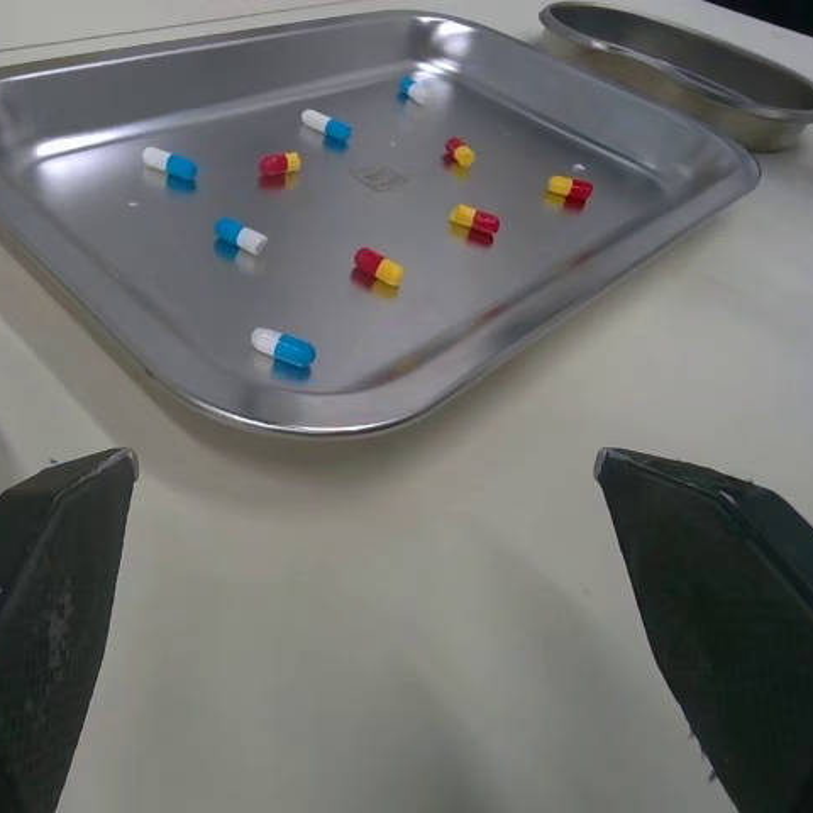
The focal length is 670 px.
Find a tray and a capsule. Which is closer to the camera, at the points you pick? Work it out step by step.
Tray: at (43, 139), depth ≈ 25.2 cm
Capsule: at (287, 348), depth ≈ 18.7 cm
Comparison: 18.7 < 25.2
Closer: capsule
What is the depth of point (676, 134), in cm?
31.3
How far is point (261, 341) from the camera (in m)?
0.189
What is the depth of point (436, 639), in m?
0.141
